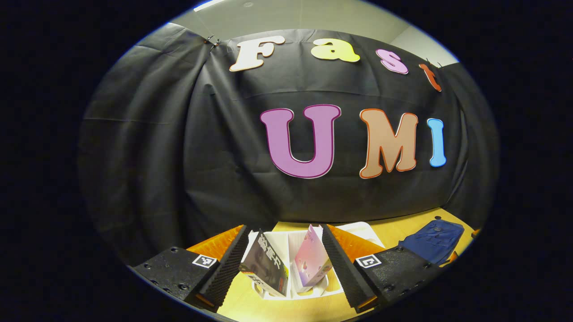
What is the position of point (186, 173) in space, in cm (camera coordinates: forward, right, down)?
(50.0, -42.3, 4.8)

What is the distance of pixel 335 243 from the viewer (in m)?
0.10

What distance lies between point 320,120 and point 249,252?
46.2cm

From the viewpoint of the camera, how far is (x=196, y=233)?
1.630 ft

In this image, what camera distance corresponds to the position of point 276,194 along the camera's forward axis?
2.165 feet

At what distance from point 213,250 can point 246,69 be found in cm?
73.1

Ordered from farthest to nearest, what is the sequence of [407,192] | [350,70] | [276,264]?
1. [407,192]
2. [350,70]
3. [276,264]

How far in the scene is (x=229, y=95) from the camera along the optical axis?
53.4 centimetres

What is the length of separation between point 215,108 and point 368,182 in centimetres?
75.0

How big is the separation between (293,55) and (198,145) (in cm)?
63.1

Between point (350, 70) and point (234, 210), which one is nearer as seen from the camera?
point (350, 70)

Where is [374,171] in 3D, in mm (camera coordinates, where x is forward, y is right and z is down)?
(506, 359, 34)

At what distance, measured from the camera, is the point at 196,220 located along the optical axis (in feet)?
1.71

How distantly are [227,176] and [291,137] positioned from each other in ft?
1.14

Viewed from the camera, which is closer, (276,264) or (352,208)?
(276,264)

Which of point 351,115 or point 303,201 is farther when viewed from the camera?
point 303,201

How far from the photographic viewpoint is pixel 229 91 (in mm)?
529

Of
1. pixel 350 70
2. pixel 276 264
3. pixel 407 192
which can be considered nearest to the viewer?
pixel 276 264

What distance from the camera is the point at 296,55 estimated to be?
0.48m

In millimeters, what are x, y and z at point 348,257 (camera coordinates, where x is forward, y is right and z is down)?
(73, 43, 75)

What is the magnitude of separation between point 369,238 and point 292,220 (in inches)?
19.30

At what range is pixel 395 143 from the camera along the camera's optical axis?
18.19 inches

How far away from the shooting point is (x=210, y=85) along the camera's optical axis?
19.62 inches
